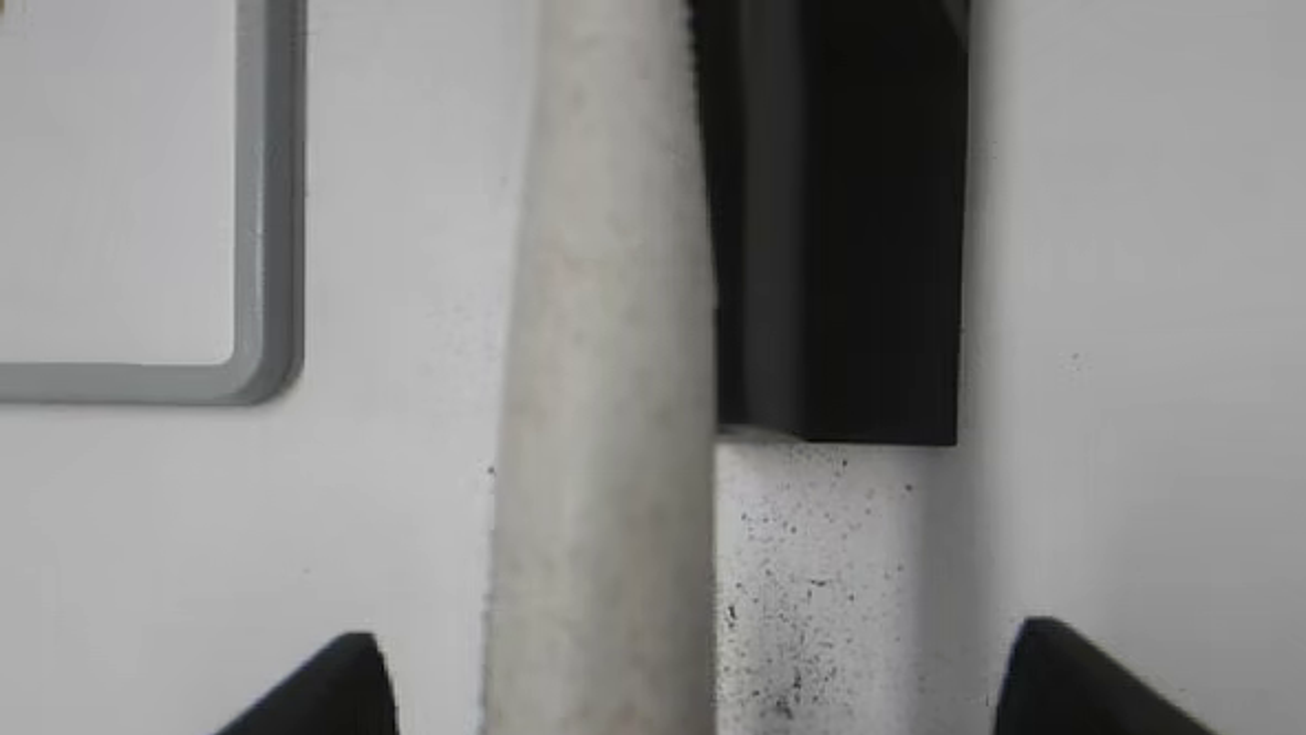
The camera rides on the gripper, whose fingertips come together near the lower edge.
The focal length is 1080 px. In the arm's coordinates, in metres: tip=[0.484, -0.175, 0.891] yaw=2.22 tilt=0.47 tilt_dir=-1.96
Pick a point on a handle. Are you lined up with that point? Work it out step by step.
Handle: at (601, 550)
Where the gripper would land: (699, 716)
Offset right in the picture ≈ 0.003 m
Offset up in the picture ≈ 0.022 m
Picture right, in the arm's axes = (cos(yaw), sin(yaw)) = (cos(2.22), sin(2.22)) = (-0.605, 0.797)
Picture up, in the arm's axes = (-sin(yaw), cos(yaw)) = (-0.797, -0.605)
Move = offset right × picture right + offset up × picture up = 0.003 × (-0.605, 0.797) + 0.022 × (-0.797, -0.605) = (-0.019, -0.011) m
Target = tip + move = (0.484, -0.175) + (-0.019, -0.011) = (0.465, -0.186) m
Distance to move = √((-0.019)² + (-0.011)²) = 0.022 m
Lined up (within 0.02 m)? 0.022 ≥ 0.02, so no
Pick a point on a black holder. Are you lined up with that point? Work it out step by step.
Black holder: at (841, 221)
Where the gripper would land: (699, 716)
Offset right in the picture ≈ 0.006 m
Offset up in the picture ≈ 0.076 m
Picture right, in the arm's axes = (cos(yaw), sin(yaw)) = (cos(2.22), sin(2.22)) = (-0.605, 0.797)
Picture up, in the arm's axes = (-sin(yaw), cos(yaw)) = (-0.797, -0.605)
Move = offset right × picture right + offset up × picture up = 0.006 × (-0.605, 0.797) + 0.076 × (-0.797, -0.605) = (-0.064, -0.041) m
Target = tip + move = (0.484, -0.175) + (-0.064, -0.041) = (0.420, -0.216) m
Distance to move = √((-0.064)² + (-0.041)²) = 0.076 m
Lined up (within 0.02 m)? 0.076 ≥ 0.02, so no
